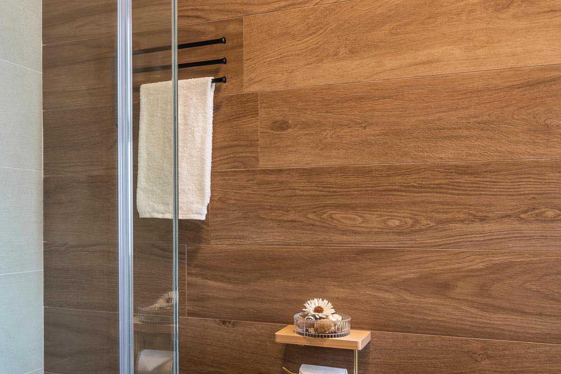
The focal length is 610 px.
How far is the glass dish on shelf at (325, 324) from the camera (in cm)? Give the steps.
Opposite edges: (293, 324), (350, 327)
True size ≈ 14.4 cm
Apparent size = √((350 - 293)² + (327 - 324)²) = 57 px
Depth = focal length × true size / apparent size = 610 × 14.4 / 57 = 154.1 cm
